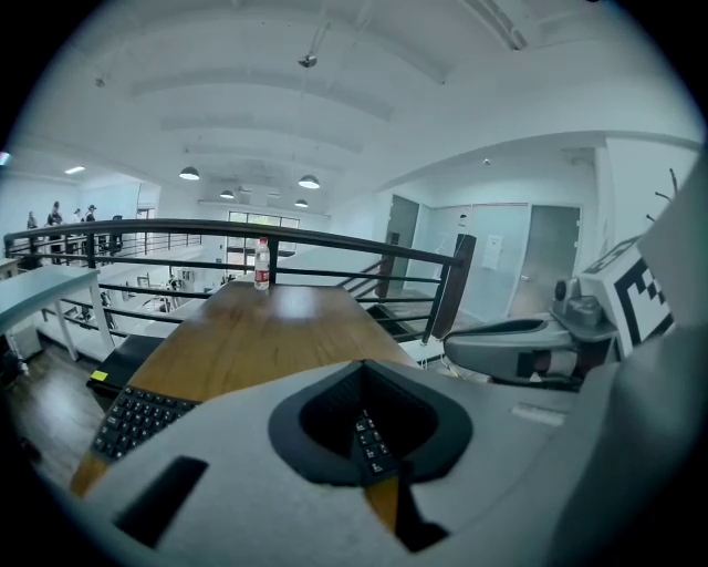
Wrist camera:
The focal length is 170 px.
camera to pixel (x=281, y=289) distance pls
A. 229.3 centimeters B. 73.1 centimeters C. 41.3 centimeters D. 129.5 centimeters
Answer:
B.
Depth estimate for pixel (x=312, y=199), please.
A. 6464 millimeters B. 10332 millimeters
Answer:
A.
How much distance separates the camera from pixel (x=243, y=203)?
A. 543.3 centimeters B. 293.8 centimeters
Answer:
A.
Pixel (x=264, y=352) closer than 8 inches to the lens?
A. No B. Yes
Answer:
A.
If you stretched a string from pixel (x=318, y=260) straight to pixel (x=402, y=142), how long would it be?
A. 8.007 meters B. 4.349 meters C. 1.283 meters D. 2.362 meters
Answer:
D.
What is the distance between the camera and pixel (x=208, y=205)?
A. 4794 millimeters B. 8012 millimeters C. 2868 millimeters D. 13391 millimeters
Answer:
A.
